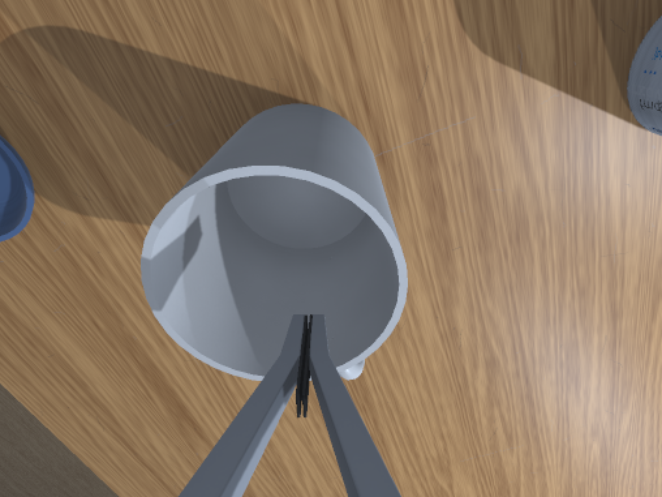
jaw tip to the mug distance (mm)	104
the spot at pixel x=95, y=21 left-right offset from the fingertips (mm)	left by 105
end effector to the spot at pixel x=95, y=21 axial (mm)	101
remaining end effector advance to the spot at pixel x=550, y=88 (mm)	102
